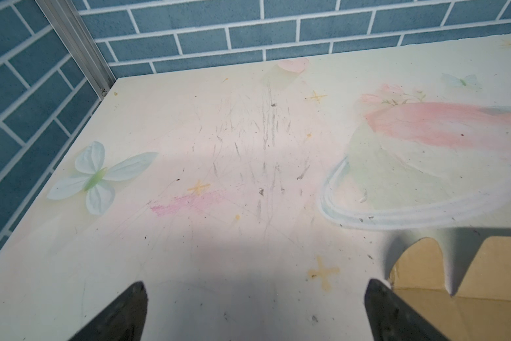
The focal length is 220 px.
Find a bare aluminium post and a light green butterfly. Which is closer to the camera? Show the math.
Bare aluminium post: pixel (59, 21), depth: about 36.3 cm
Light green butterfly: pixel (97, 178), depth: about 25.8 cm
Comparison: 25.8 < 36.3
Closer to the camera: light green butterfly
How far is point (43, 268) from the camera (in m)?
0.20
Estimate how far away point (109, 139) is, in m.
0.30
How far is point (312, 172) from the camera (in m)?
0.23
